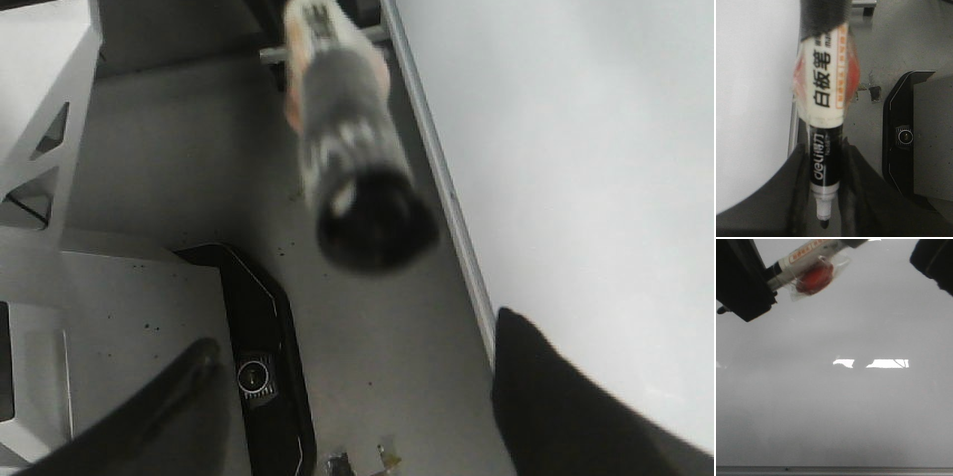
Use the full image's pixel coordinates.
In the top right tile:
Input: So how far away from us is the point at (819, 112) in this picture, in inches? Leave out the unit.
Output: 4.0
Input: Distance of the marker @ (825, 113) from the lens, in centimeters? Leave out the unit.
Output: 10.1
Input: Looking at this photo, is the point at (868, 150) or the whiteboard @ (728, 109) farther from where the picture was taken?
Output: point at (868, 150)
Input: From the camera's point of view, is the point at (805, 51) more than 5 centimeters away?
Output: yes
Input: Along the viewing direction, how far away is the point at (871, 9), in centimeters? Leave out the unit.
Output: 108.3
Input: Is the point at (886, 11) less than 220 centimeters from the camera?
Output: yes
